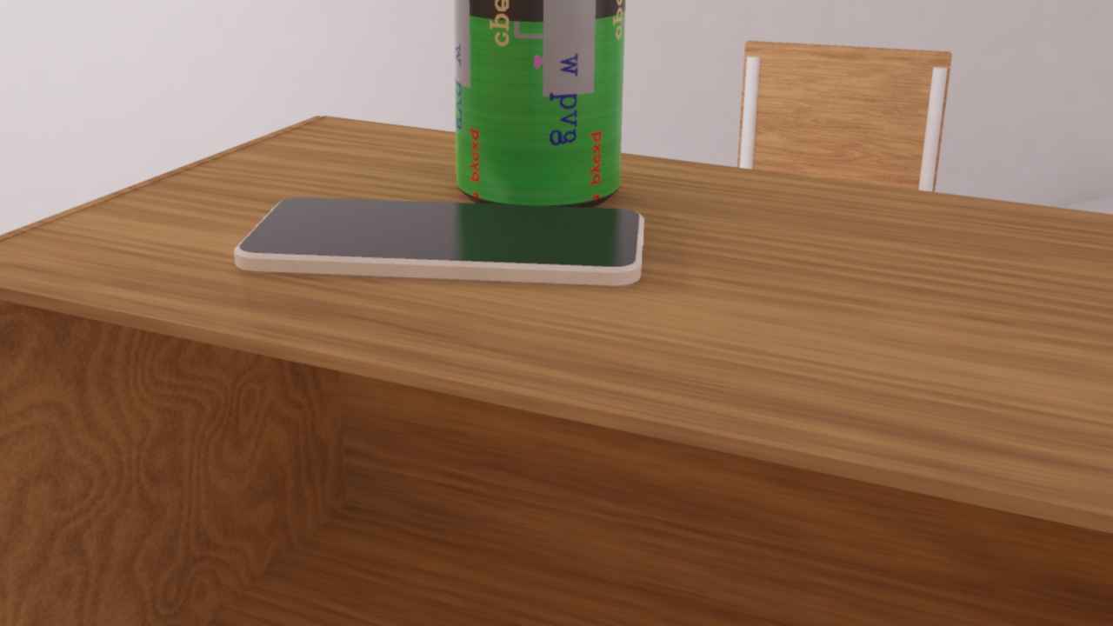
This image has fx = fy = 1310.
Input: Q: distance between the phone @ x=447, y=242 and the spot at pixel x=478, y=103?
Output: 79mm
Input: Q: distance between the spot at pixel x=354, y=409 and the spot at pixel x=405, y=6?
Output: 2388mm
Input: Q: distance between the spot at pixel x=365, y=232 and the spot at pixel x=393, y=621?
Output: 272mm
